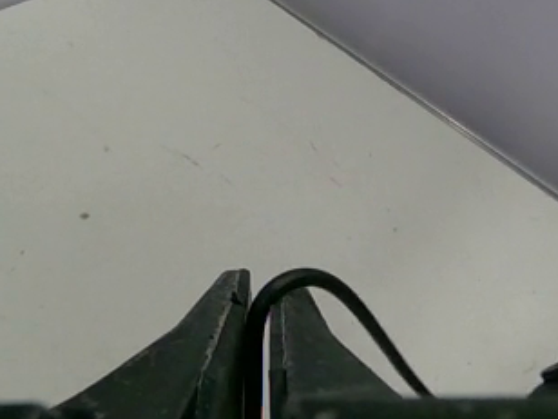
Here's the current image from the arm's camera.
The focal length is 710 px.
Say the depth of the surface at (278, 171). 63.3 centimetres
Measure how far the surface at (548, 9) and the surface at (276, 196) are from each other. 36.2 centimetres
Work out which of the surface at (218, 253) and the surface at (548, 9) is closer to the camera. the surface at (218, 253)
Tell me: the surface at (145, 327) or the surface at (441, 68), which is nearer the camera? the surface at (145, 327)
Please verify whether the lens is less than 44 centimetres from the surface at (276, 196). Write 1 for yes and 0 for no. 0
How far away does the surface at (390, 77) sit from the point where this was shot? 81.9 centimetres
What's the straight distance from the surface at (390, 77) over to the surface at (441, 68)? 6.0 centimetres
